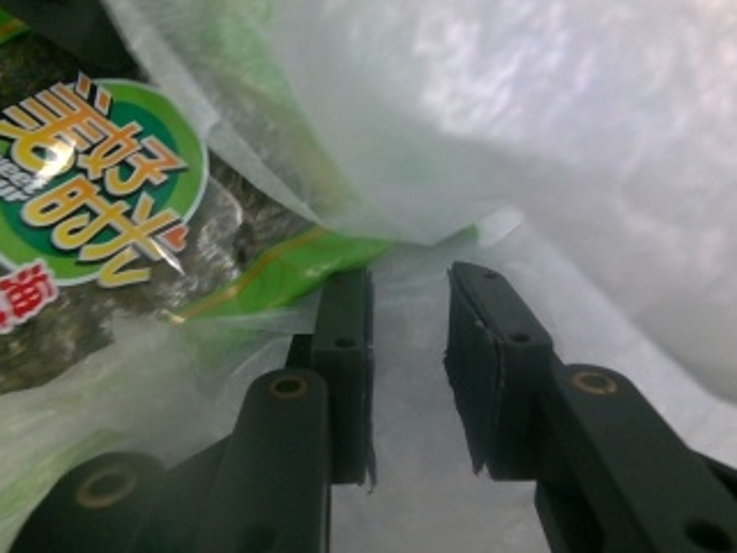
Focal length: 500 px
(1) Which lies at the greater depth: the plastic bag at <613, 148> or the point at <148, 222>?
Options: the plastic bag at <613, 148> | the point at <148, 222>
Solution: the plastic bag at <613, 148>
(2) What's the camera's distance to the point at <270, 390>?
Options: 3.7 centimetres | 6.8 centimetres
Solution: 6.8 centimetres
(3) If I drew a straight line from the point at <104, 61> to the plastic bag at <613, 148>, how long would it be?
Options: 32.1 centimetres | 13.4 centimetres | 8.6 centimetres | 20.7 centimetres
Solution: 13.4 centimetres
